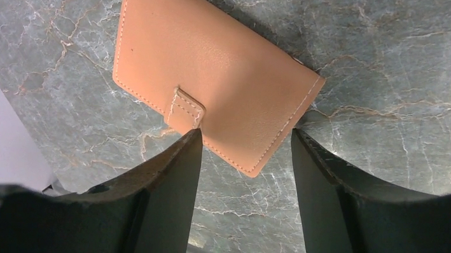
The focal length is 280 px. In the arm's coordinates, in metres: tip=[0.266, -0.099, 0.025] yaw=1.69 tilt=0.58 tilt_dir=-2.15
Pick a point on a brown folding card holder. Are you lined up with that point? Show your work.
Brown folding card holder: at (224, 84)
Going straight down, the gripper lands at: (246, 136)
Error right in the picture: about -0.008 m
Error up in the picture: about 0.031 m
Picture right, in the arm's axes = (cos(yaw), sin(yaw)) = (cos(1.69), sin(1.69)) = (-0.119, 0.993)
Picture up, in the arm's axes = (-sin(yaw), cos(yaw)) = (-0.993, -0.119)
Move = error right * picture right + error up * picture up = -0.008 * (-0.119, 0.993) + 0.031 * (-0.993, -0.119) = (-0.030, -0.012) m
Target = tip + move = (0.266, -0.099) + (-0.030, -0.012) = (0.236, -0.111) m
Distance to move = sqrt((-0.030)^2 + (-0.012)^2) = 0.032 m
Lined up (within 0.02 m)? 0.032 >= 0.02, so no
